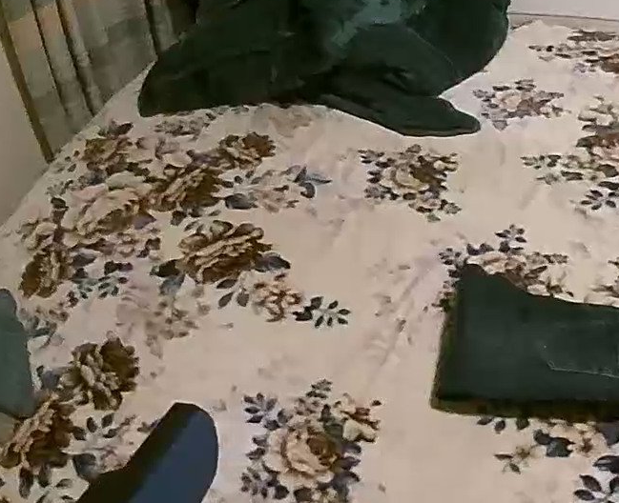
From the point at <201, 251>, how far is the spot at <334, 19> (millimeters)? Just the number.
Answer:
586
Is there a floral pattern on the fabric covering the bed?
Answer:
Yes, it has flowers and leaves
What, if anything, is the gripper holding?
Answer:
The gripper isn't holding anything.
Which is at less depth: the point at <201, 251> or the spot at <334, 19>?
Answer:
point at <201, 251>
From where this photo was taken, how far away is the point at <378, 364> (millimeters)? Just the number.
Answer:
795
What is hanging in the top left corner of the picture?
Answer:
A plaid curtain
Which one is more distant from the lens: the point at <441, 145> or the point at <502, 496>?
Answer:
point at <441, 145>
